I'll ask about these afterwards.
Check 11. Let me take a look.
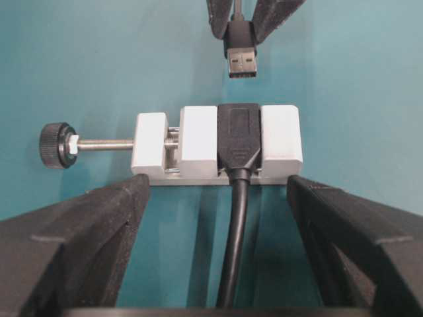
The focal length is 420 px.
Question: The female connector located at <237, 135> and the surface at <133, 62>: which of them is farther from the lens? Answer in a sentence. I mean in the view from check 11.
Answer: The surface at <133, 62> is farther.

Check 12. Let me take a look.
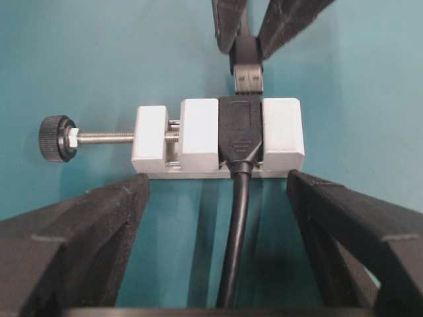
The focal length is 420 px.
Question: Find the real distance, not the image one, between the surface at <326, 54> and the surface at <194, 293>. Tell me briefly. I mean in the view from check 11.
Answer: About 11.3 cm, straight-line.

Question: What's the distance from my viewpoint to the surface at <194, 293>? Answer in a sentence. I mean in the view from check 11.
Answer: The surface at <194, 293> sits about 14.5 cm away.

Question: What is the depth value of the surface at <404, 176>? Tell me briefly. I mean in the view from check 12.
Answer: 15.6 cm or so.

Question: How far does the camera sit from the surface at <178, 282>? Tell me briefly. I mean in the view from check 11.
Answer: About 14.6 cm from the camera.

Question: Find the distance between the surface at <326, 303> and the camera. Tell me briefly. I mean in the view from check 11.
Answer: Estimated at 12.6 cm.

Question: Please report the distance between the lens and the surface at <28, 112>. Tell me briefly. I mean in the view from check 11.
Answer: Estimated at 18.8 cm.

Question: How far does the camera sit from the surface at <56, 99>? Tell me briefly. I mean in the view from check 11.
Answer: 18.9 cm.

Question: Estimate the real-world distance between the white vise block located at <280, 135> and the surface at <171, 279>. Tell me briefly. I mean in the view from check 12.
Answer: Estimated: 6.5 cm.

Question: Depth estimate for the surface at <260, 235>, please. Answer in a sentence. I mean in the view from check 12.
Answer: Its depth is about 15.0 cm.

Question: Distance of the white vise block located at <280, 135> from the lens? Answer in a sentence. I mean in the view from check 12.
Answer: That's 15.6 cm.

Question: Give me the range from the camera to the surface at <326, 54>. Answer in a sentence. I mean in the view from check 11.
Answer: It's roughly 18.1 cm from the lens.

